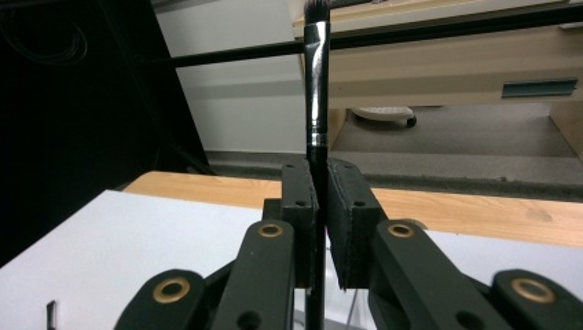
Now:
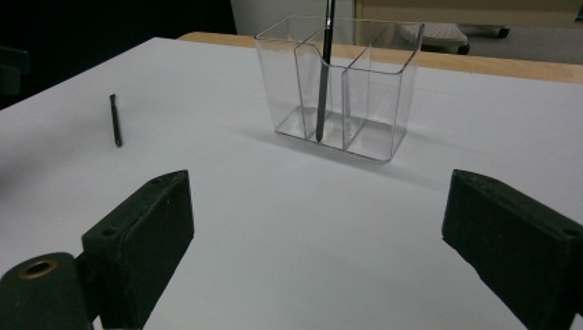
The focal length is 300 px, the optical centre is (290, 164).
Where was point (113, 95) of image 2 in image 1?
[52, 303]
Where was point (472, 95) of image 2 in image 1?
[469, 270]
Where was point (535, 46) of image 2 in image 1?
[471, 111]
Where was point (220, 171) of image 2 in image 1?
out of view
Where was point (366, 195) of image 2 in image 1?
out of view
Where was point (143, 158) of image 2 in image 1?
out of view
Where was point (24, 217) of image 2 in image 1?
out of view
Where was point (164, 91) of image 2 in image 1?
[118, 286]
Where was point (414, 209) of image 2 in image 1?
out of view
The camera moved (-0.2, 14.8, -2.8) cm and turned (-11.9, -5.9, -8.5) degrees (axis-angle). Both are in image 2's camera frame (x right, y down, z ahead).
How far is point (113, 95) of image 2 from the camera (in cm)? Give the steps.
Same point in image 1: (52, 303)
Lens distortion: small
Without the rotation = (52, 303) rotated by (11.9, 5.9, 8.5) degrees = (99, 197)
Disparity in y = 197 - 95 = 102 px
Pixels from centre = 197 - 164 = 33 px
Depth = (focal length × move down - pixels from centre × move ahead) / disparity = (300 × 14.8 - 33 × (-2.8)) / 102 = (4440 - (-92.4)) / 102 = 4532.4 / 102 = 44.4 cm
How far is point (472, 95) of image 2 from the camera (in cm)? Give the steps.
Same point in image 1: (469, 270)
Lens distortion: small
Without the rotation = (469, 270) rotated by (11.9, 5.9, 8.5) degrees = (487, 236)
Disparity in y = 236 - 95 = 141 px
Pixels from centre = 236 - 164 = 72 px
Depth = (focal length × move down - pixels from centre × move ahead) / disparity = (300 × 14.8 - 72 × (-2.8)) / 141 = (4440 - (-201.6)) / 141 = 4641.6 / 141 = 32.9 cm
